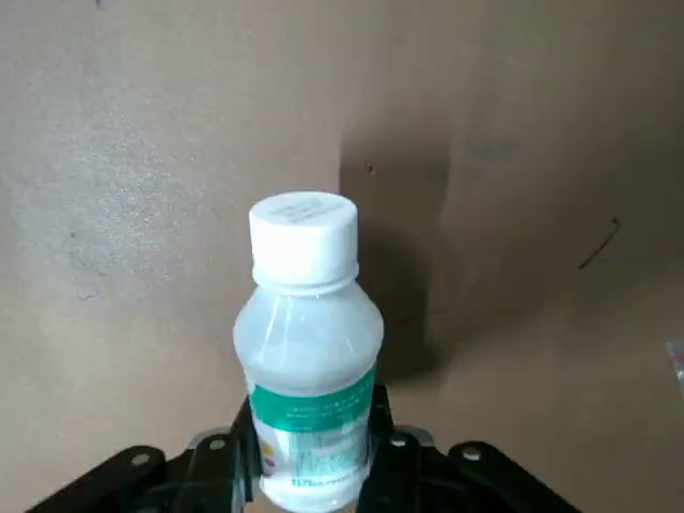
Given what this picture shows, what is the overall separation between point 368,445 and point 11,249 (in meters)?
0.16

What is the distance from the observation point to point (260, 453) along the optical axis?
122 mm

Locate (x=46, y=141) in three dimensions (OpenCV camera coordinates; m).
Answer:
(-0.103, -0.041, 0.143)

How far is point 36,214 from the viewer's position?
155 mm

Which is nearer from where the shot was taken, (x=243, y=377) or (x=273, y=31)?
(x=273, y=31)

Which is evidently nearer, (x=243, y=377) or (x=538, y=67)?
(x=538, y=67)

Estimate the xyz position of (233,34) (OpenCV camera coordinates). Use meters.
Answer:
(-0.033, -0.068, 0.124)

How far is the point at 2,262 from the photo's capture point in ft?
0.54

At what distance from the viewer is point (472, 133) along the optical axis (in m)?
0.13

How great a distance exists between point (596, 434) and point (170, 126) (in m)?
0.21

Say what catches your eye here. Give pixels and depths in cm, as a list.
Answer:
- bottle (309,332): 10.4 cm

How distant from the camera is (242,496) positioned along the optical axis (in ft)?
0.35

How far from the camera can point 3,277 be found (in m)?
0.17

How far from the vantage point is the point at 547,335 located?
0.528 feet

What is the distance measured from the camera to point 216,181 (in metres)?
0.14

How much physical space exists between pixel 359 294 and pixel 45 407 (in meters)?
0.18

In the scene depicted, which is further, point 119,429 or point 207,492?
point 119,429

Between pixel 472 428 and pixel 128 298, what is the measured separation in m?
0.16
